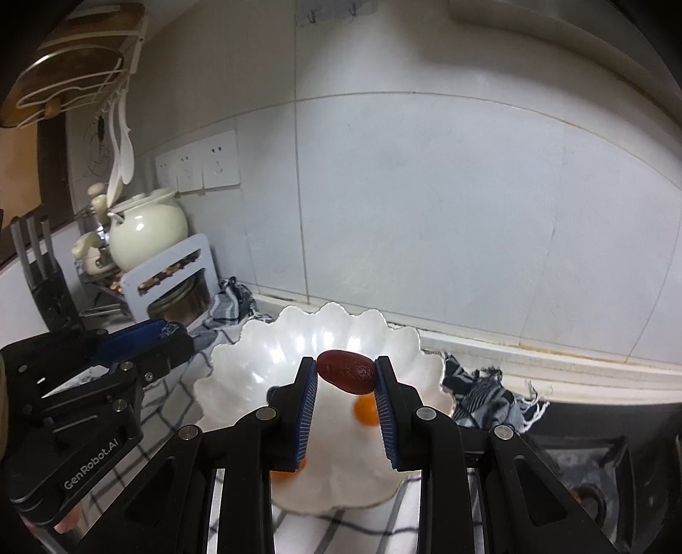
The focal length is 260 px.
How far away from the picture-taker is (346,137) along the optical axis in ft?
0.916

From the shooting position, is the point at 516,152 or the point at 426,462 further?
the point at 516,152

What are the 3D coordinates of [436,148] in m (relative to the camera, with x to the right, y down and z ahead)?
(0.103, -0.161, 0.250)

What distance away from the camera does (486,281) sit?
0.304 m

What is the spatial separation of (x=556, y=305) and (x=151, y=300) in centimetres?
58.2

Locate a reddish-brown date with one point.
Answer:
(348, 370)

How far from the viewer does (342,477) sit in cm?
22.3

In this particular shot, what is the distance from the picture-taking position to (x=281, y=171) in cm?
33.3

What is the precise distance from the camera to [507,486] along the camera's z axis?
4.3cm

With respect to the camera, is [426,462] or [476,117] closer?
[426,462]

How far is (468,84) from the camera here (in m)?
0.194

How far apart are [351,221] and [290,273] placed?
141 mm

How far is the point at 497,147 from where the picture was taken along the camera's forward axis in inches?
8.68

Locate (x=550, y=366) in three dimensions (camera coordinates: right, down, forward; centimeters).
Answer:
(31.6, 11.3, 30.1)

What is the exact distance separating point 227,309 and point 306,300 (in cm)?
14.2

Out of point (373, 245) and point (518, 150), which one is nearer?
point (518, 150)

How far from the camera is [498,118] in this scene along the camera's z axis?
202mm

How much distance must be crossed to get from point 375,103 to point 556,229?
26.2 cm
